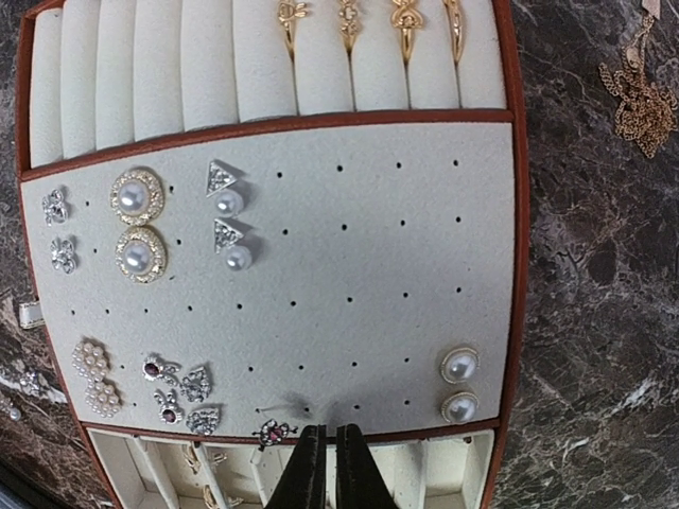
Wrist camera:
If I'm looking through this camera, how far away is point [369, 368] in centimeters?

9.5 cm.

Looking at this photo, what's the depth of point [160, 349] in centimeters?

9.6 cm.

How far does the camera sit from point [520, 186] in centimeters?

8.4 cm.

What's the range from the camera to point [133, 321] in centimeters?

9.5 cm.

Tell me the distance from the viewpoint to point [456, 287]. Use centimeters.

9.1 cm.

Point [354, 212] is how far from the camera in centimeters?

8.7 cm.

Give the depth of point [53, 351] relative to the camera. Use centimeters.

9.9 cm.

